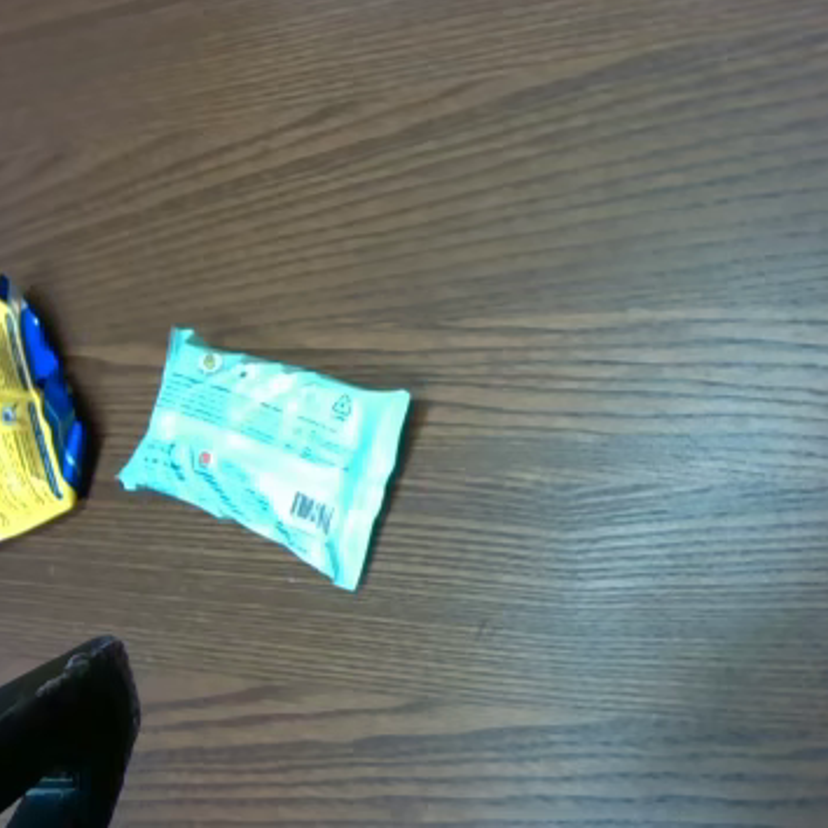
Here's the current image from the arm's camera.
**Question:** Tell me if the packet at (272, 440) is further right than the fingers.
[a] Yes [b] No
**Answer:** [b]

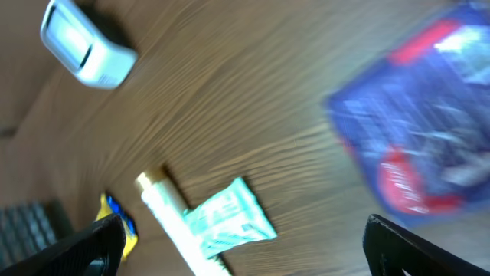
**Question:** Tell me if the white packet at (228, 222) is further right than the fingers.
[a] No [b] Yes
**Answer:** [a]

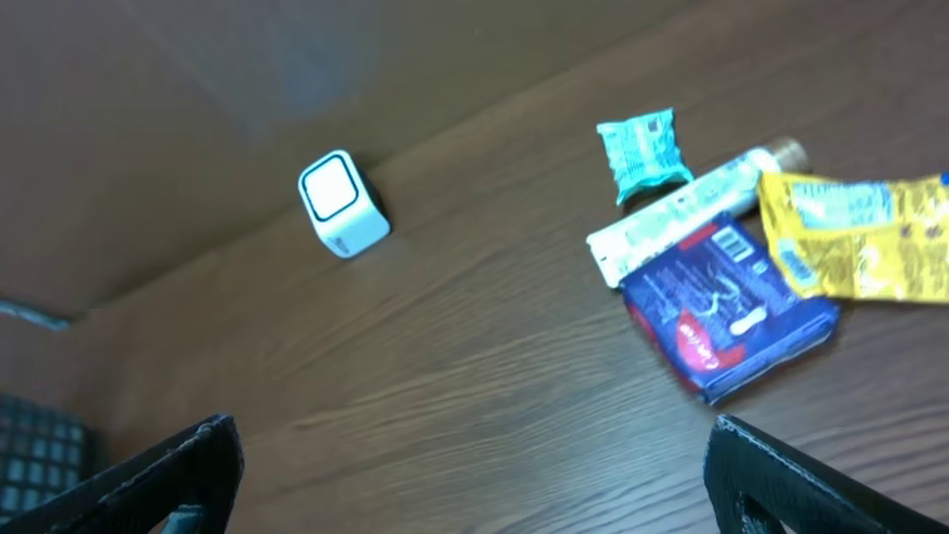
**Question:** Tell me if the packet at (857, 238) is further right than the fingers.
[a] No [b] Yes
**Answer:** [b]

